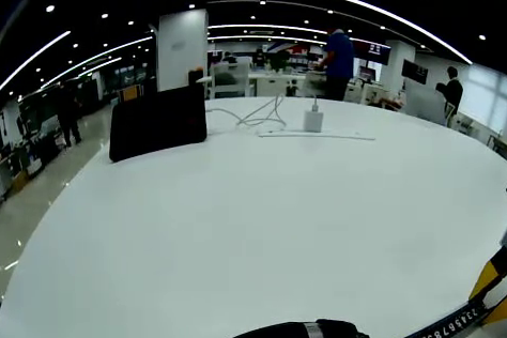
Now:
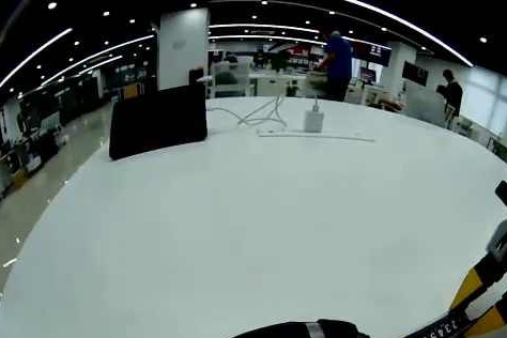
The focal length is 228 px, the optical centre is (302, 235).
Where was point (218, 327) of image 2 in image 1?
[219, 327]
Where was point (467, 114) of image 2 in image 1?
[468, 112]
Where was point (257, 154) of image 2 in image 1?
[257, 154]
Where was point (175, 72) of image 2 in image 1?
[175, 73]
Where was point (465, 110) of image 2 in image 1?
[465, 108]
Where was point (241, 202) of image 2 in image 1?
[241, 202]
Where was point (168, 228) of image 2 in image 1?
[169, 229]
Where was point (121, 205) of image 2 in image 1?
[122, 207]
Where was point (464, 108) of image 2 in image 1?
[464, 106]
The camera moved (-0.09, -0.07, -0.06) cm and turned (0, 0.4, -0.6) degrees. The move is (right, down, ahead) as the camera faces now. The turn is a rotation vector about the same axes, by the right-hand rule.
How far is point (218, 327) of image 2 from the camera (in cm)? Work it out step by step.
Match in image 1: (219, 327)
Lens distortion: too large to triangulate
Depth by eye: about 15.2 cm
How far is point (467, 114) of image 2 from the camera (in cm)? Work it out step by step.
Match in image 1: (468, 112)
Lens distortion: too large to triangulate
Depth by eye: about 349.2 cm
